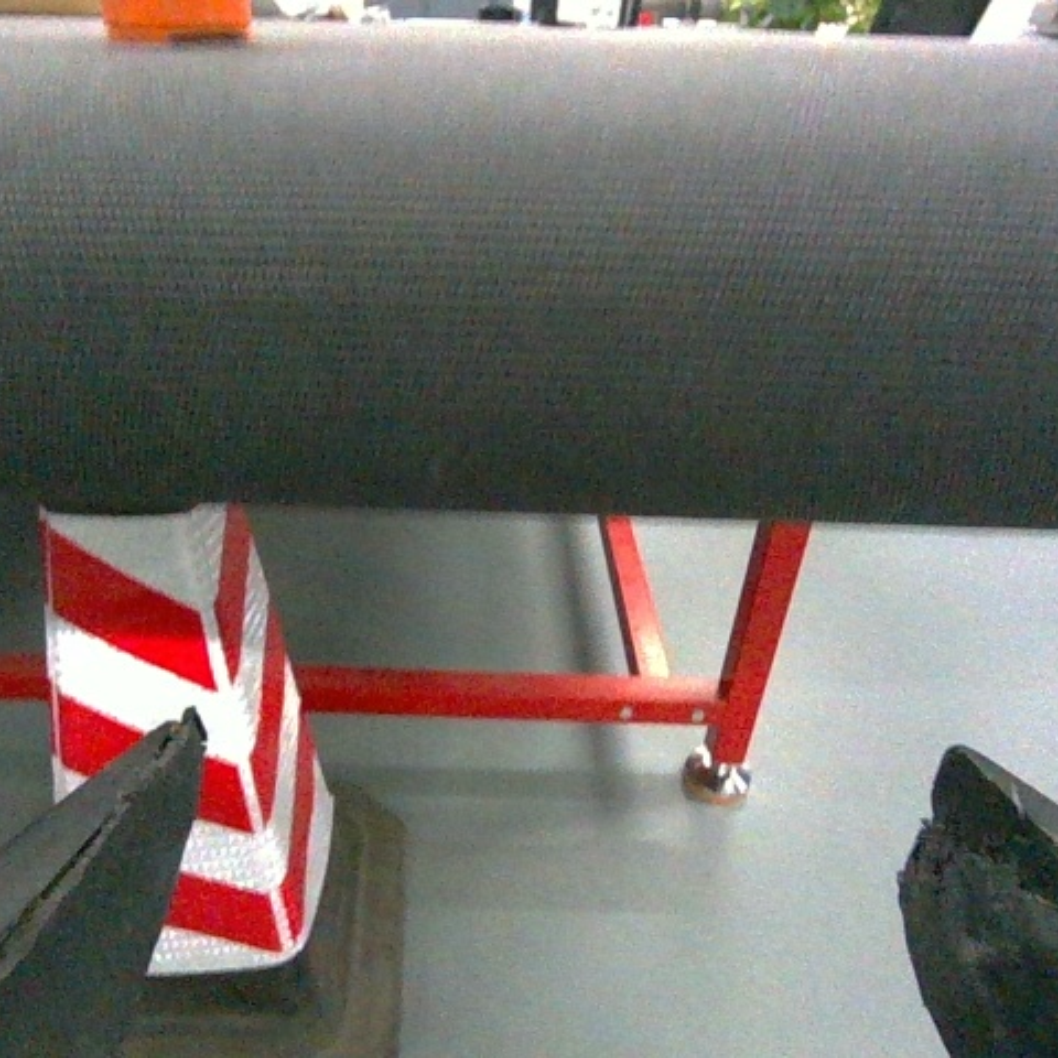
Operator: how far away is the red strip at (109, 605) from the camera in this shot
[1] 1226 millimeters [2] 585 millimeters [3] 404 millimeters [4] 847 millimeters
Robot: [2] 585 millimeters
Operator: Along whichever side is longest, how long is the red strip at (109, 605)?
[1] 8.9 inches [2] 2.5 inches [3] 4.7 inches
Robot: [3] 4.7 inches
